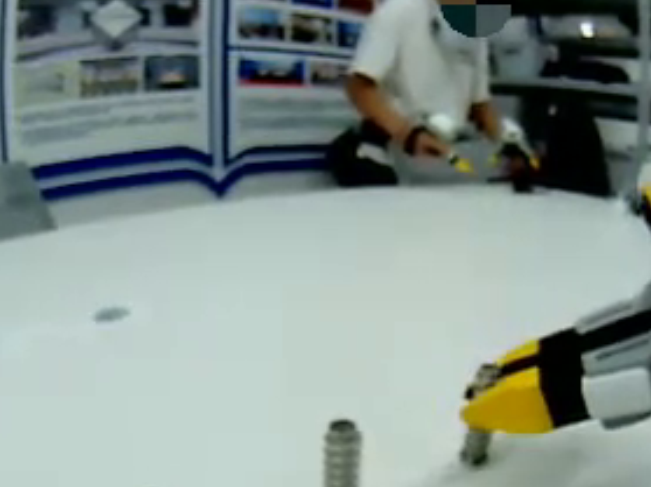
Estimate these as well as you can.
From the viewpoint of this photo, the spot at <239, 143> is 237.8 cm away.
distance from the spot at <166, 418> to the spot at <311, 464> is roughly 10.2 cm
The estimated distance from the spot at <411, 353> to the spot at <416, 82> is 126.0 cm.
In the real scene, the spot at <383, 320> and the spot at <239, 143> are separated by 206.8 cm, point to point.
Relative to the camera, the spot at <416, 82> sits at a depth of 147.0 cm.
